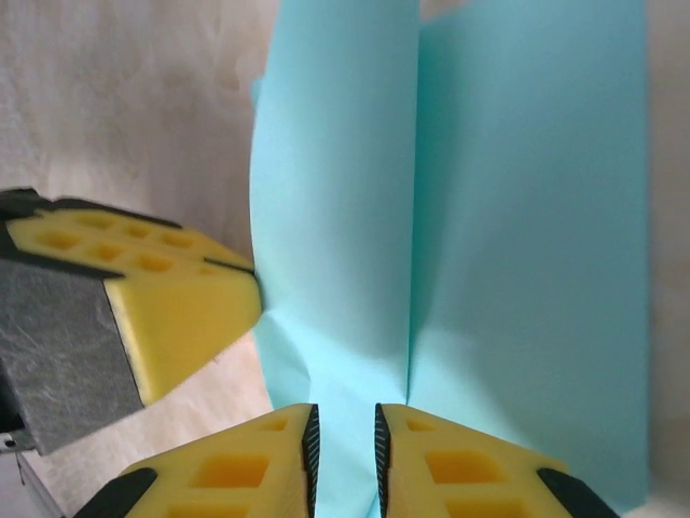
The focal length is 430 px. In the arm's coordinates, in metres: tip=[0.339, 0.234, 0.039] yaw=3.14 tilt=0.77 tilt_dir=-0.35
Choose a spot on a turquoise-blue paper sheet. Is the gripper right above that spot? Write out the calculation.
Turquoise-blue paper sheet: at (449, 182)
Where the gripper would land: (417, 378)
Gap right in the picture ≈ 0.007 m
Gap up in the picture ≈ 0.052 m
Picture right, in the arm's axes = (cos(yaw), sin(yaw)) = (cos(3.14), sin(3.14)) = (-1.000, 0.002)
Picture up, in the arm's axes = (-sin(yaw), cos(yaw)) = (-0.002, -1.000)
Move = gap right · picture right + gap up · picture up = 0.007 · (-1.000, 0.002) + 0.052 · (-0.002, -1.000) = (-0.007, -0.052) m
Target = tip + move = (0.339, 0.234) + (-0.007, -0.052) = (0.332, 0.182) m
Distance to move = √((-0.007)² + (-0.052)²) = 0.052 m
Lined up (within 0.02 m)? 0.052 ≥ 0.02, so no
